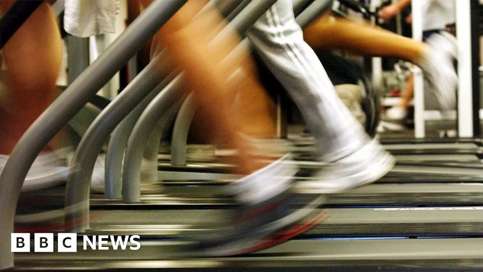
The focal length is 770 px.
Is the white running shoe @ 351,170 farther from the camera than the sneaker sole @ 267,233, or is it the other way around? The white running shoe
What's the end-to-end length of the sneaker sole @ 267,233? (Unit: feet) 1.2 feet
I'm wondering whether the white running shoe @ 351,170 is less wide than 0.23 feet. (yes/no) No
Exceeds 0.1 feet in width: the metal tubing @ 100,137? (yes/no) Yes
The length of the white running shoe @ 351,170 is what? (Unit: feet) 1.0 feet
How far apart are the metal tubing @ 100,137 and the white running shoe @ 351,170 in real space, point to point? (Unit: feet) 2.5 feet
